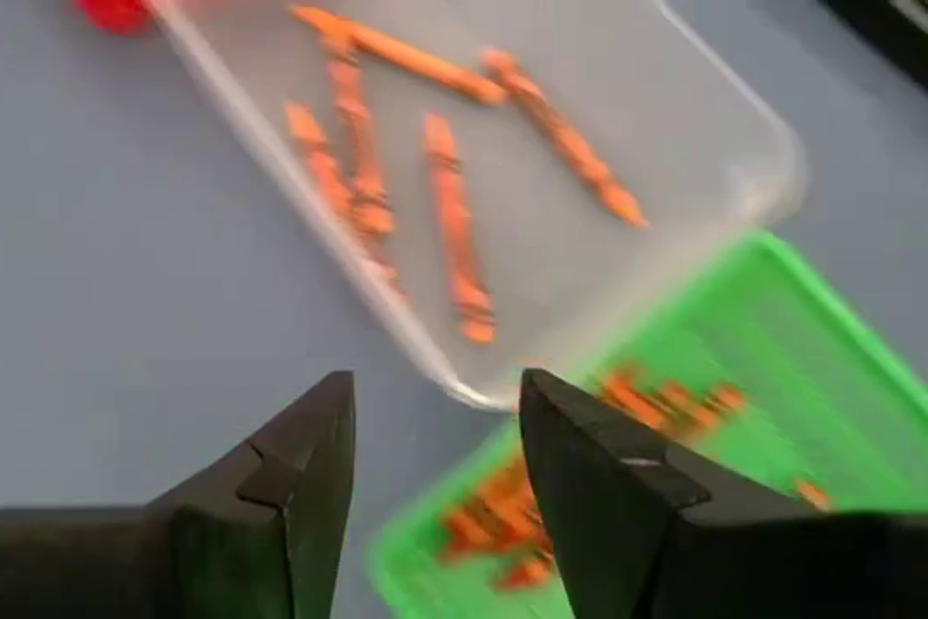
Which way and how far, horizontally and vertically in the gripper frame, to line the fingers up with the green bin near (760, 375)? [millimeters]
right 120 millimeters, down 34 millimeters
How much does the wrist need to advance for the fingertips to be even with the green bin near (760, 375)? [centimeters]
7.9 centimeters
